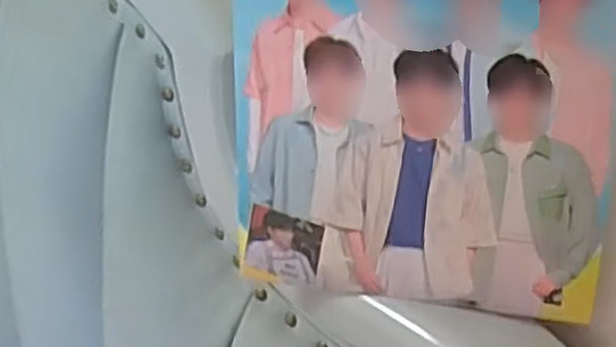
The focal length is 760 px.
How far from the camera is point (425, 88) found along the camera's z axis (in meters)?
0.389

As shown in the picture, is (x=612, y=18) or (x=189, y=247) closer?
(x=612, y=18)

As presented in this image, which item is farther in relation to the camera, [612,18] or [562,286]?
[562,286]

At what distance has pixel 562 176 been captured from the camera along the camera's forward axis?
0.387 m

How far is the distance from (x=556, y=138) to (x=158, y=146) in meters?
0.321

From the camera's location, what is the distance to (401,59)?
1.268ft

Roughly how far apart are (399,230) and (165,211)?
9.16 inches

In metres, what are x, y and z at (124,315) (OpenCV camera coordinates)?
(-0.140, 0.110, 0.650)

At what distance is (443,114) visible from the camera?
1.289ft

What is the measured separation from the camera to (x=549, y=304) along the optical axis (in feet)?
1.393

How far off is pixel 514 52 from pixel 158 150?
0.317m

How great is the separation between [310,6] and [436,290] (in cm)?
17.7

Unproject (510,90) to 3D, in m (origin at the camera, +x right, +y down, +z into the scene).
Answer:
(0.103, -0.042, 0.376)

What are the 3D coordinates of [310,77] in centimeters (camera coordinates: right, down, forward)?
(0.2, -5.1, 40.7)

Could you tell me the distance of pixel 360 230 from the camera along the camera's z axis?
0.436m

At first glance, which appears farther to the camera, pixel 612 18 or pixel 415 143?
pixel 415 143

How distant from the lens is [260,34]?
0.409m

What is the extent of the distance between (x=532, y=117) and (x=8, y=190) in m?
0.493

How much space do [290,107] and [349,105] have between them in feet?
0.108

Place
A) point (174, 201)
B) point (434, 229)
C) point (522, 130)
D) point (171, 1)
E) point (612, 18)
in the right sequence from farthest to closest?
point (174, 201) → point (171, 1) → point (434, 229) → point (522, 130) → point (612, 18)

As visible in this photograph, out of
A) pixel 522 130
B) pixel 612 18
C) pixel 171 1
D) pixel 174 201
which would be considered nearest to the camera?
pixel 612 18

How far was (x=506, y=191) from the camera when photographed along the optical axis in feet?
1.311

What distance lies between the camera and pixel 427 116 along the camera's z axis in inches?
15.59
